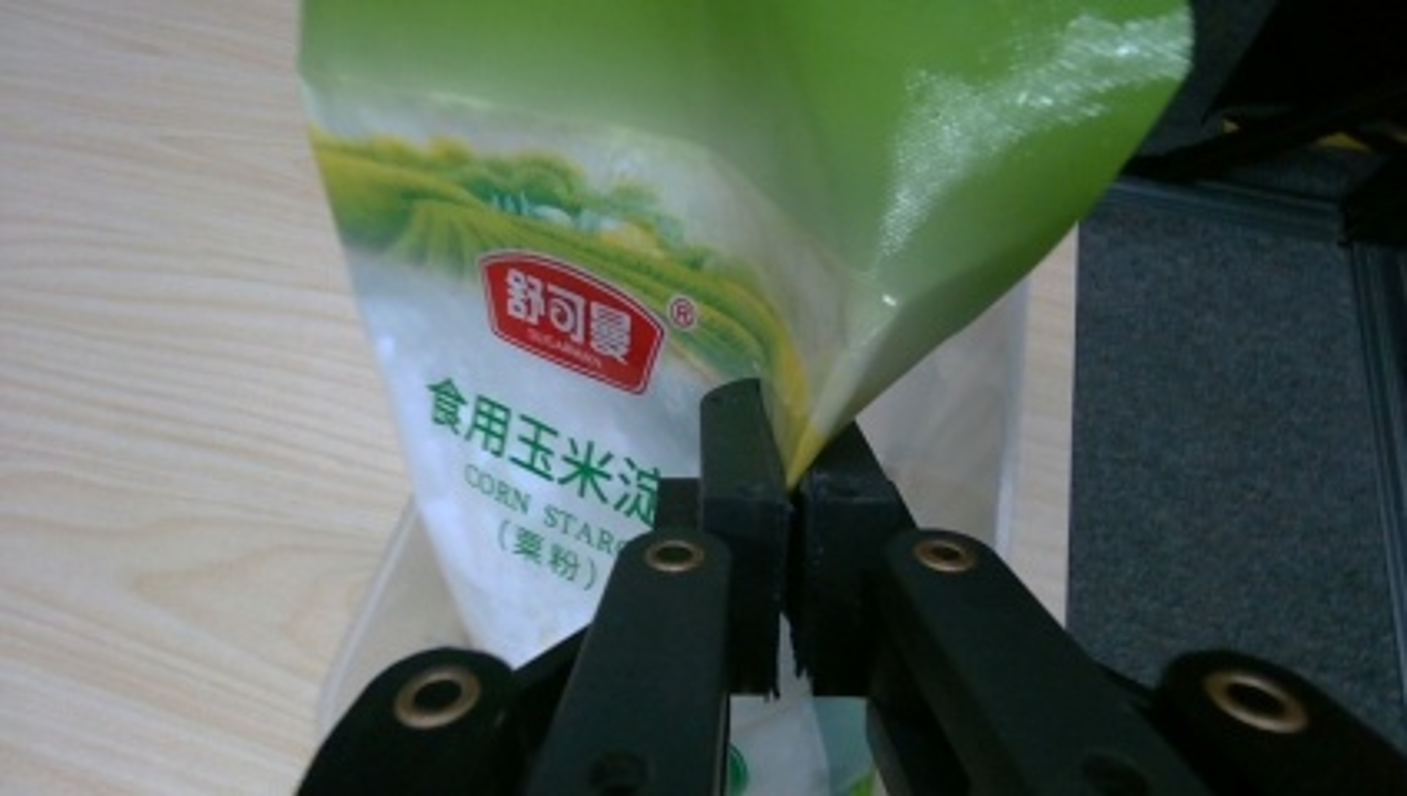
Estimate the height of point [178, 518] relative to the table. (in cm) 0.0 cm
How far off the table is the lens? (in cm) 23.7 cm
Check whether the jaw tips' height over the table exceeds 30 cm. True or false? false
